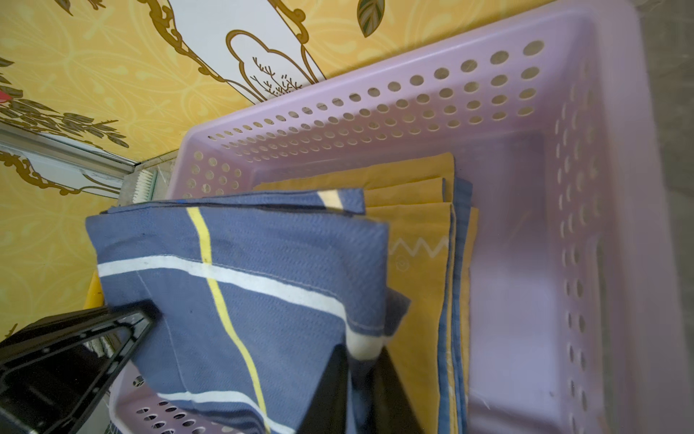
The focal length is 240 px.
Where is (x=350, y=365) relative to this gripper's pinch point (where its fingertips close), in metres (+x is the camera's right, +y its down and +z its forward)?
(-0.001, -0.009, -0.021)

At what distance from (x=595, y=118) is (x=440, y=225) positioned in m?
0.091

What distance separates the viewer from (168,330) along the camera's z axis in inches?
6.90

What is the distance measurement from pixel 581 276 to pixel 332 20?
267mm

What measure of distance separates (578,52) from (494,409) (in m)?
0.187

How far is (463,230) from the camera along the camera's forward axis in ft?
0.564

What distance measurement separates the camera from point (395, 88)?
15.8cm

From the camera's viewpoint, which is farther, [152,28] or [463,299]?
[152,28]

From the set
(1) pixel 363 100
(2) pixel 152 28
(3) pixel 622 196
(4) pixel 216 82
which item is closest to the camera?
(3) pixel 622 196

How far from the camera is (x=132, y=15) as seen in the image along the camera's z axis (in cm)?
24.4

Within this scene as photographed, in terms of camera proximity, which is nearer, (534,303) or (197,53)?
(534,303)

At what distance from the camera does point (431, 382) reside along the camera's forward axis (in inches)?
5.97

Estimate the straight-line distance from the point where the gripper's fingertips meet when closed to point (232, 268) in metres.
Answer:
0.069

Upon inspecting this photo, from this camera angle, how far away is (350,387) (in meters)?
0.072

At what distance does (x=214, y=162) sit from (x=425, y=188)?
0.774ft

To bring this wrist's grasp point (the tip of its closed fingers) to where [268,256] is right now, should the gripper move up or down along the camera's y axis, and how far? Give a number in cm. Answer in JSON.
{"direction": "up", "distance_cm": 3.5}

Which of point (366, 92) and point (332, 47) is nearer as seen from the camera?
point (366, 92)

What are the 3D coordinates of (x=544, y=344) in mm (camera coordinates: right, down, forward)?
(114, 70, 144)

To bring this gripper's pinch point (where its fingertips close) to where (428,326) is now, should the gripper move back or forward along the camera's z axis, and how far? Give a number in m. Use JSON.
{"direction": "forward", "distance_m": 0.064}

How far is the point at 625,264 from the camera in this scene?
0.081 m

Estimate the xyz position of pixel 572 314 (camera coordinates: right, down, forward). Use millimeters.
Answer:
(118, 48, 130)

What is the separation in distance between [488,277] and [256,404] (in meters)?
0.162

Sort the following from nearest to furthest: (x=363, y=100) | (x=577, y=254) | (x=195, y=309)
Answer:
(x=577, y=254) → (x=195, y=309) → (x=363, y=100)

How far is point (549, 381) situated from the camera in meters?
0.139

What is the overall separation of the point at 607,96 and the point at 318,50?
25.0 cm

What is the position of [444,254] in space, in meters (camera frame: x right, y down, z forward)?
(0.063, 0.023, 0.167)

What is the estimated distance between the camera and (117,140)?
1.569 ft
